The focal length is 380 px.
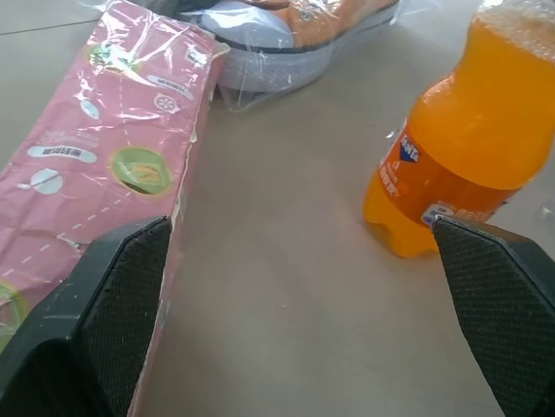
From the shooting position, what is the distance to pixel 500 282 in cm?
7.5

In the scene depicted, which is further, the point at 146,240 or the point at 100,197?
the point at 100,197

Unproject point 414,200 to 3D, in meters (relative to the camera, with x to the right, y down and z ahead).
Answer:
(0.063, -0.004, 0.178)

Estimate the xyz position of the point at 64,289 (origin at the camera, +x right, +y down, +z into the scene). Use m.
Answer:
(-0.036, 0.014, 0.064)

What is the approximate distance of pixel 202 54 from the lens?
193 mm

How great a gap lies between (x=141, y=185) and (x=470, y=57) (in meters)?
0.133

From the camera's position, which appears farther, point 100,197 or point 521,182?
point 521,182

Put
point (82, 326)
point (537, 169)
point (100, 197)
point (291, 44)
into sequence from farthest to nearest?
point (291, 44) → point (537, 169) → point (100, 197) → point (82, 326)

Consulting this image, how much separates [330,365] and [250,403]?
0.117 feet

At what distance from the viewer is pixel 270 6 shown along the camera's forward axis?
0.809 ft

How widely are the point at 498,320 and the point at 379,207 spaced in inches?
4.92

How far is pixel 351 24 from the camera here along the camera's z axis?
296 mm

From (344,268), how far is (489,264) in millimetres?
111

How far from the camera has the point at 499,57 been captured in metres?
0.138

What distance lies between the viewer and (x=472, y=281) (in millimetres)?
84

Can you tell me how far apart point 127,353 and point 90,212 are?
0.058m

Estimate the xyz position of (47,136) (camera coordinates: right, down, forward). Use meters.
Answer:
(-0.079, -0.025, 0.128)

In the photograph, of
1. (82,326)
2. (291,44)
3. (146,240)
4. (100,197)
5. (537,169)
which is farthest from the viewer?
(291,44)

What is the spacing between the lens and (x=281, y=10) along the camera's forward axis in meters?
0.248

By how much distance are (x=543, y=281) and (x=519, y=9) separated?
125 mm

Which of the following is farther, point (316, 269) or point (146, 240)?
point (316, 269)

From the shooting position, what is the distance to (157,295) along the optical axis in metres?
0.087

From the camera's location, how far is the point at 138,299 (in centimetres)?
7.6
